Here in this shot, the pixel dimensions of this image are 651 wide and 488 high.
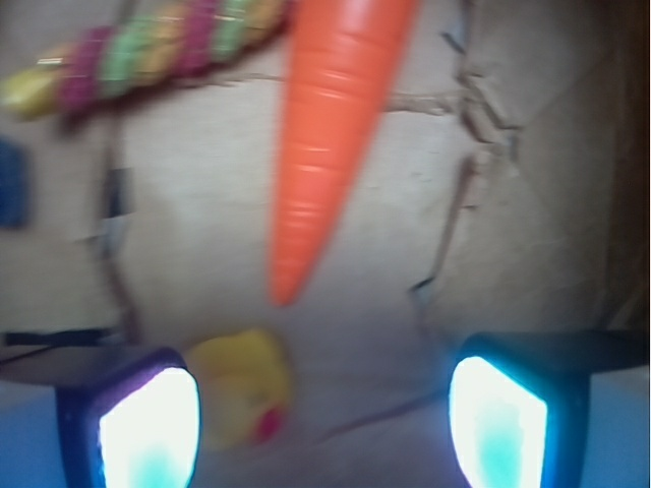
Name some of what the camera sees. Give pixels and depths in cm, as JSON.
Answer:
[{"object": "yellow duck", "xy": [239, 386], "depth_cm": 8.8}, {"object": "toy carrot", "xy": [331, 133], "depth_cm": 8.0}]

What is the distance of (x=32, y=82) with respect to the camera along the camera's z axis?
2.88 inches

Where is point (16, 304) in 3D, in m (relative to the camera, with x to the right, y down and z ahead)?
(-0.093, 0.018, 0.099)

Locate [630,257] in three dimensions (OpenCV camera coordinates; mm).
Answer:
(102, 3, 97)

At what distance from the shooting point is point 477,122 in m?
0.098

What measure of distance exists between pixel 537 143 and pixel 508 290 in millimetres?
46

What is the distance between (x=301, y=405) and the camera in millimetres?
109

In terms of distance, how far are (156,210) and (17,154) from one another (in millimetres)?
44

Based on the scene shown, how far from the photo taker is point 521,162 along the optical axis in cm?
9.9

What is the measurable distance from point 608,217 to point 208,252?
0.414 ft

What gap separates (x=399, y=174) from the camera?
0.331ft

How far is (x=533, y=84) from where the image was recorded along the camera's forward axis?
0.314ft

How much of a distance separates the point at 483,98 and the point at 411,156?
1.09 inches

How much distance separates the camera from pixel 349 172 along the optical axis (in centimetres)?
8.6

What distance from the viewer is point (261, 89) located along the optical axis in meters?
0.096
